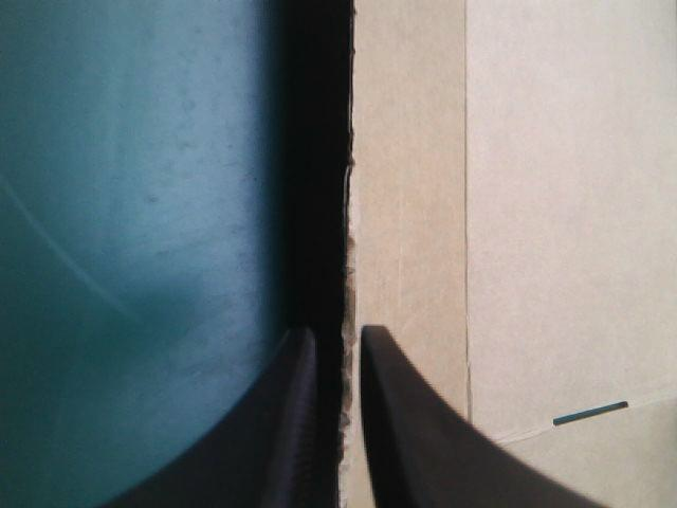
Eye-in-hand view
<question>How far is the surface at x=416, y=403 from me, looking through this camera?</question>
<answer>8.3 centimeters or so.</answer>
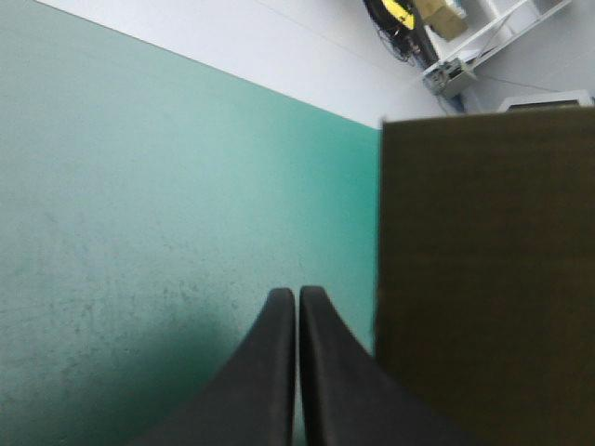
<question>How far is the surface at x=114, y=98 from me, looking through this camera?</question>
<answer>47.6 centimeters or so.</answer>
